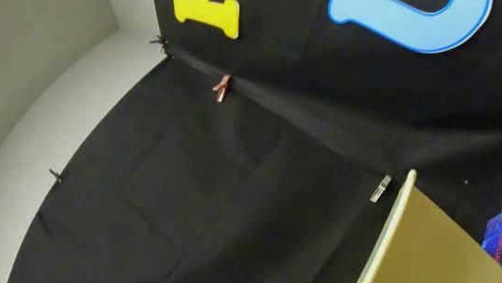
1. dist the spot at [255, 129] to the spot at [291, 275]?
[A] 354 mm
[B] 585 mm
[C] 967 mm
B
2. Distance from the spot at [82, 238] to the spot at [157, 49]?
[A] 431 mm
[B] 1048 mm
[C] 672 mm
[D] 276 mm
B
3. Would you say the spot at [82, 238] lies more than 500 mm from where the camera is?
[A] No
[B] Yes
B
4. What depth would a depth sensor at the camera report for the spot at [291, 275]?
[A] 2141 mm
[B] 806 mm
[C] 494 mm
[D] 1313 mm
B
